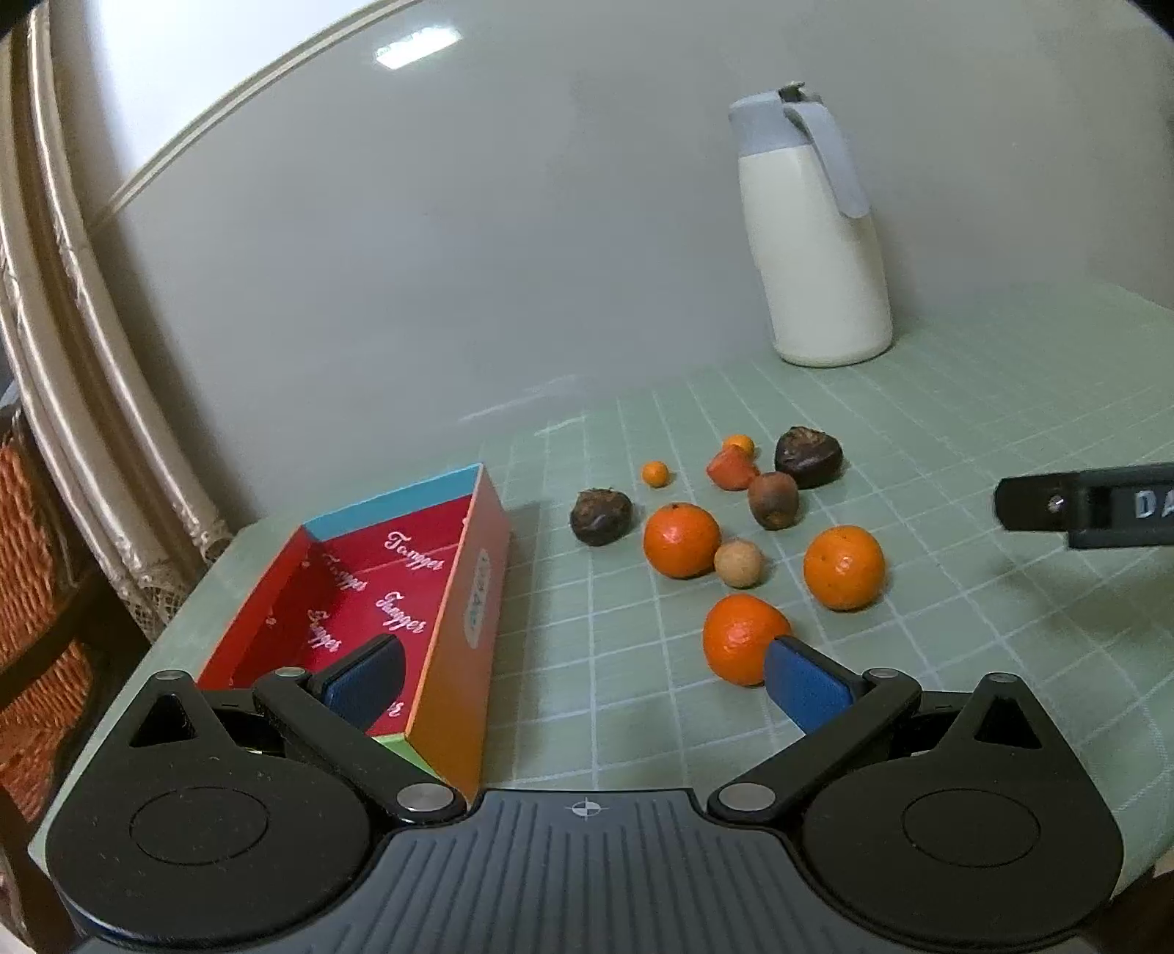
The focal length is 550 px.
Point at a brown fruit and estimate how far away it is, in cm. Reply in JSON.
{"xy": [773, 500], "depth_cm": 29.3}
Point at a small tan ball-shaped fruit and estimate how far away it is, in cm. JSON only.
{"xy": [739, 563], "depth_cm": 26.2}
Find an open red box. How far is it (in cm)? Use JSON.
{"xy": [382, 595], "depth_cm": 37.4}
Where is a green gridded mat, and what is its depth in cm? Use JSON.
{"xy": [954, 412], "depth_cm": 33.9}
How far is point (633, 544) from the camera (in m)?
0.34
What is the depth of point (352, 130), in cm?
46.6
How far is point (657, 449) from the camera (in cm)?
43.9
